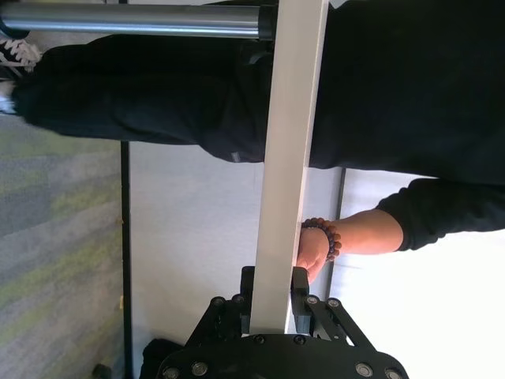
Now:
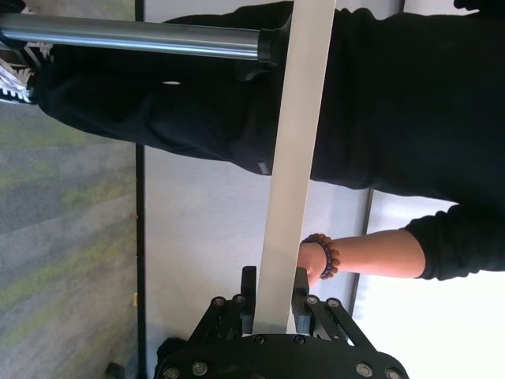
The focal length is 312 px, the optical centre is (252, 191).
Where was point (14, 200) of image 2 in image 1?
[5, 207]
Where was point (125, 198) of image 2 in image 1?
[111, 204]
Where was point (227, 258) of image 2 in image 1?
[210, 260]
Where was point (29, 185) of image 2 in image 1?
[19, 192]
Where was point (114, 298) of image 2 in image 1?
[101, 301]
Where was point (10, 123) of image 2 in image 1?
[2, 135]
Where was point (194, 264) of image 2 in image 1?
[178, 266]
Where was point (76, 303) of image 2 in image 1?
[64, 305]
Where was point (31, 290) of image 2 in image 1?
[21, 293]
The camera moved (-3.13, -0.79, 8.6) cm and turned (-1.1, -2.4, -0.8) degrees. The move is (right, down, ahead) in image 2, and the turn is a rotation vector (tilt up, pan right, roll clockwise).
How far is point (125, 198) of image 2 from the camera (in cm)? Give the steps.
In image 1: (111, 204)
Lens distortion: small
Without the rotation = (111, 204) rotated by (1.1, 2.4, 0.8) degrees = (126, 196)
Parallax in y = 196 − 198 = -2 px, too small to triangulate
Depth ≈ 134.6 cm
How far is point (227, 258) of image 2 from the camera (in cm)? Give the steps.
In image 1: (210, 260)
Lens distortion: small
Without the rotation = (210, 260) rotated by (1.1, 2.4, 0.8) degrees = (222, 253)
Parallax in x = 222 − 227 = -5 px, too small to triangulate
Depth ≈ 137.1 cm
